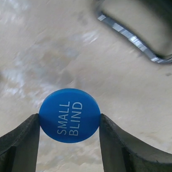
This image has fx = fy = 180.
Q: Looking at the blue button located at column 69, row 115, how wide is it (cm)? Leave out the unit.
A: 4.8
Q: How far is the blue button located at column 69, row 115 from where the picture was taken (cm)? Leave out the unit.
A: 14.4
